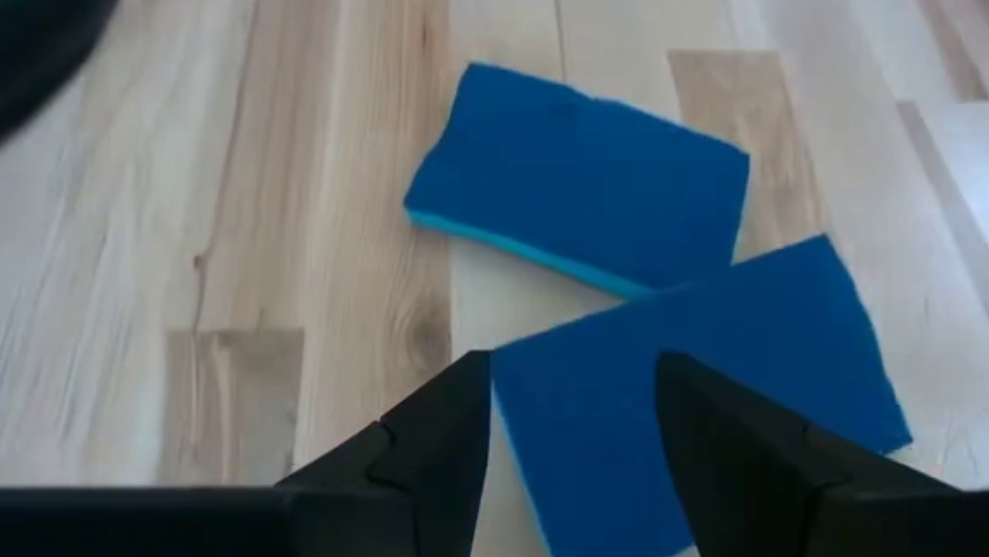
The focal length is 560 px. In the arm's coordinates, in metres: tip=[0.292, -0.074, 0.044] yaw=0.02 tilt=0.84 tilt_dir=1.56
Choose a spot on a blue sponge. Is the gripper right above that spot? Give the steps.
Blue sponge: at (566, 179)
Where the gripper would land: (564, 418)
Gap right in the picture: about 0.005 m
Gap up in the picture: about 0.081 m
Picture right, in the arm's axes = (cos(yaw), sin(yaw)) = (cos(0.02), sin(0.02)) = (1.000, 0.020)
Picture up, in the arm's axes = (-sin(yaw), cos(yaw)) = (-0.020, 1.000)
Move = gap right * picture right + gap up * picture up = 0.005 * (1.000, 0.020) + 0.081 * (-0.020, 1.000) = (0.003, 0.081) m
Goal = tip + move = (0.292, -0.074) + (0.003, 0.081) = (0.295, 0.007) m
Distance to move = sqrt(0.003^2 + 0.081^2) = 0.081 m
Lined up (within 0.02 m)? 0.081 >= 0.02, so no
